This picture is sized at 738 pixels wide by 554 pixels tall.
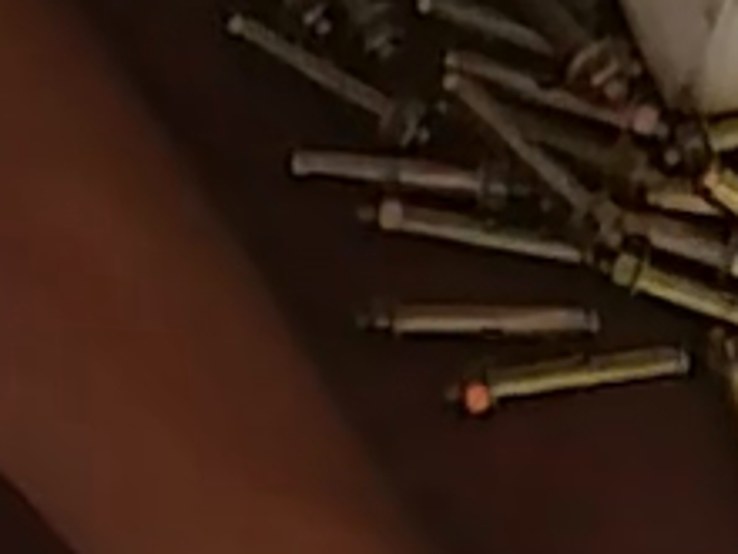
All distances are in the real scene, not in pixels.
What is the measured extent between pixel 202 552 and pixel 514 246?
9.5 centimetres

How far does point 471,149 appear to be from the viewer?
0.378m

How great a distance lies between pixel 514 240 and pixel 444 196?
0.016m

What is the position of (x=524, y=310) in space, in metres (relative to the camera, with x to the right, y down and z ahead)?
(0.030, 0.007, 0.372)

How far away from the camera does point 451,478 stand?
1.201 feet

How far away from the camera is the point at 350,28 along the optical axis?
0.386m

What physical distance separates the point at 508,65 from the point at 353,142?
1.37 inches

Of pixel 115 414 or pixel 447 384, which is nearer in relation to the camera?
pixel 115 414

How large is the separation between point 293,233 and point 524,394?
0.056 metres

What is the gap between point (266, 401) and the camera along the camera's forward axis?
326mm

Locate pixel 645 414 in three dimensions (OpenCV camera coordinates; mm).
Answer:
(54, 27, 367)

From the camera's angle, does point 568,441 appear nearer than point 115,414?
No

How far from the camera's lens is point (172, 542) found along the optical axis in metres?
0.322

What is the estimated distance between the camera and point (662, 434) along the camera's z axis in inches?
14.40

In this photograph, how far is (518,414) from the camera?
36.9 cm

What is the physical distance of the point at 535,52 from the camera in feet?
1.261

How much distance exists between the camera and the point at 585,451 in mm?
366

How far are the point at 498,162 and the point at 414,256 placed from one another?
0.025 metres

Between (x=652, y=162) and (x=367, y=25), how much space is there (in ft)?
0.208

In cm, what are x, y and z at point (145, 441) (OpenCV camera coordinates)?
(-3.7, 2.7, 32.1)
